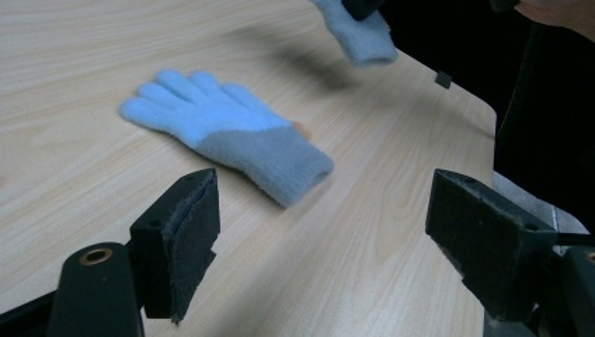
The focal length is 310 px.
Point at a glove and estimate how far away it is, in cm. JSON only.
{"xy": [211, 114], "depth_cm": 19.6}
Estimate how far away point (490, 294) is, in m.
0.07
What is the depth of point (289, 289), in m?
0.15
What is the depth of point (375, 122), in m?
0.28
